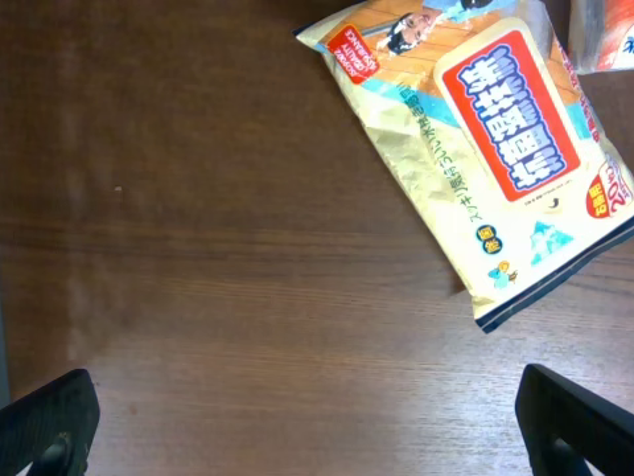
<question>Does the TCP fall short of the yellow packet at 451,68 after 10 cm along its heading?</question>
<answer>Yep.</answer>
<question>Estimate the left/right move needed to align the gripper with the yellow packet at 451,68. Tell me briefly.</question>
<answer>Should be 7.7 cm to the right.</answer>
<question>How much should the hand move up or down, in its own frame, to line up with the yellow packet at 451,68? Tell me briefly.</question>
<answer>Should be 5.4 cm up.</answer>
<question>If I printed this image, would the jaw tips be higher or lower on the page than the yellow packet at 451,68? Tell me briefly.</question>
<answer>The jaw tips are lower in the image.</answer>
